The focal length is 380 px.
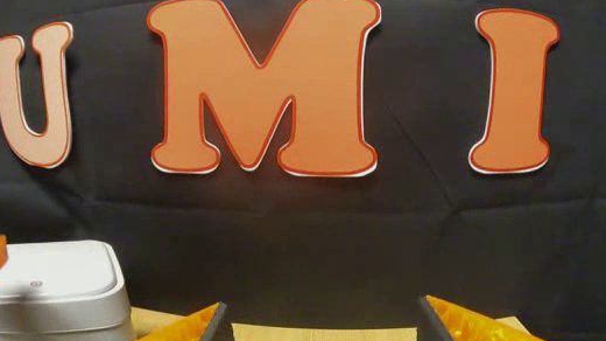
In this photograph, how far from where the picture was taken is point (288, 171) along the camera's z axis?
0.596 m

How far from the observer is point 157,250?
65.9 centimetres

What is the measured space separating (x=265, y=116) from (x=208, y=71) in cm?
12.6

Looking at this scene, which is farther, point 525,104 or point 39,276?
point 525,104

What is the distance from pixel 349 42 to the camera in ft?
1.781

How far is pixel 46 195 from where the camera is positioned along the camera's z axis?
2.144 ft

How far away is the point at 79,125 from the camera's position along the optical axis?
24.33 inches

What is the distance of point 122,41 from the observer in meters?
0.584

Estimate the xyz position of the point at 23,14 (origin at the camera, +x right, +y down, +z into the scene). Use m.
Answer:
(-0.610, -0.363, 0.575)

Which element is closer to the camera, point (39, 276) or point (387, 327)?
point (39, 276)

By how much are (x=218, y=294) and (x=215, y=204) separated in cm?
20.8

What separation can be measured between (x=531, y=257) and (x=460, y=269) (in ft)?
0.482

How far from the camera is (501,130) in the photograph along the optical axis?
1.811 ft

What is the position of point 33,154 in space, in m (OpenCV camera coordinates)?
(-0.552, -0.024, 0.623)

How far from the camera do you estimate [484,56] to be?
535 mm

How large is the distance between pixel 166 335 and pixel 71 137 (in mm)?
650

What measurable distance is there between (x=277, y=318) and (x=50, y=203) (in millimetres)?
531

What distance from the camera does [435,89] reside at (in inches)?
21.78

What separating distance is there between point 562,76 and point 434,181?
1.057ft

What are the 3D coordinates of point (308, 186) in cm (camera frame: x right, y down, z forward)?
(0.8, 2.9, 60.3)
